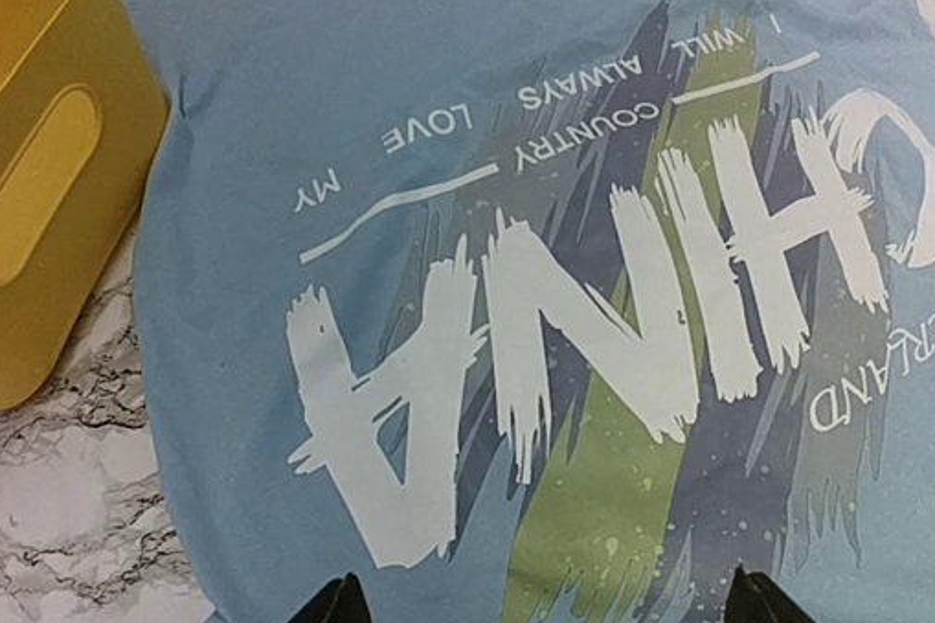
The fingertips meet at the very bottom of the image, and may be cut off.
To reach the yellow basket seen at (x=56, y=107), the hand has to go left.
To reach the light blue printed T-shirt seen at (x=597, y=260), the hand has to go right.
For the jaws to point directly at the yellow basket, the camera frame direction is up.
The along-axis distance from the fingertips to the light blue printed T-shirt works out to 6.6 inches.
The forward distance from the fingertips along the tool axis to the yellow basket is 4.9 inches.
